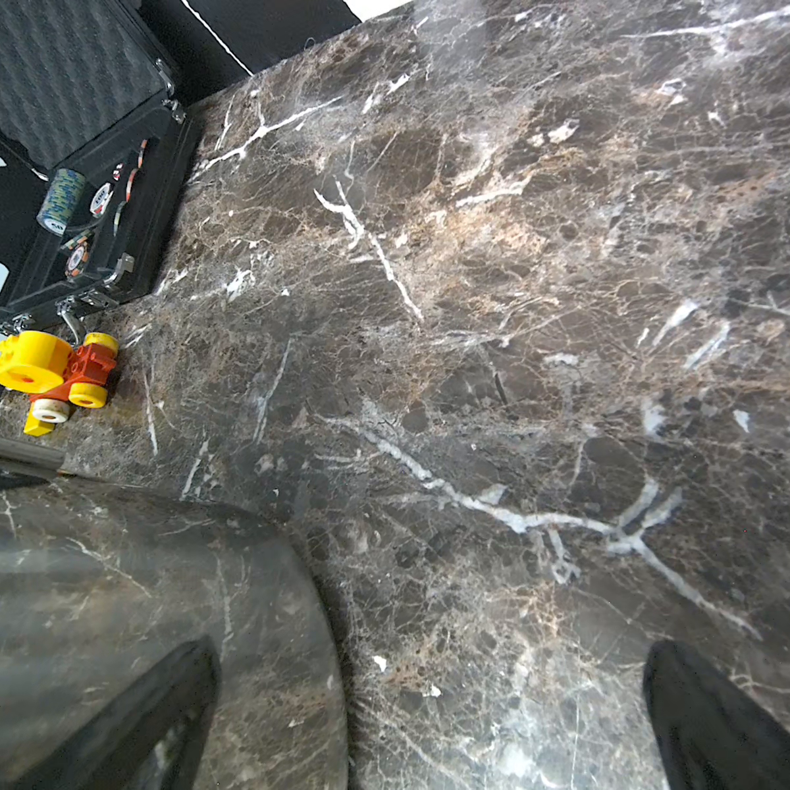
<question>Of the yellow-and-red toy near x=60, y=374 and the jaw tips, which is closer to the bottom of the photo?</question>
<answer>The jaw tips.</answer>
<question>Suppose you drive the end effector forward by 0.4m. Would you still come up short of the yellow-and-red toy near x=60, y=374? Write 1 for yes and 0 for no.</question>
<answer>0</answer>
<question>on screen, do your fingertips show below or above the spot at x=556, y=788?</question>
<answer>Above.</answer>
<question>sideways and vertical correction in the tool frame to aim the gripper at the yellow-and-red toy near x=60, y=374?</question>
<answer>Left: 12.7in / down: 2.4in.</answer>
